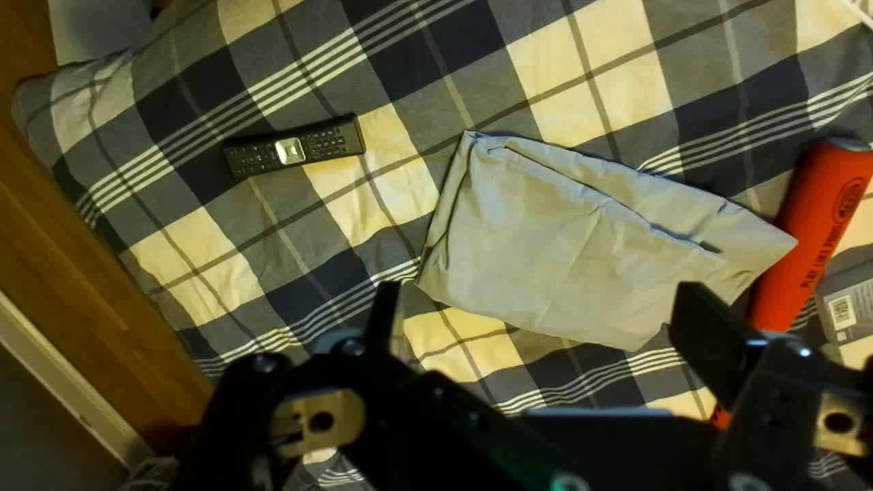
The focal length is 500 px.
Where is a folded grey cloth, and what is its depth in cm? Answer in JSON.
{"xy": [572, 238], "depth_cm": 68.9}
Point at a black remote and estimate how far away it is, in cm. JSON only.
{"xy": [293, 146], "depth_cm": 65.6}
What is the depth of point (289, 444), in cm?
11.2
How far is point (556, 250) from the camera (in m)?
0.70
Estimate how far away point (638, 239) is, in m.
0.67
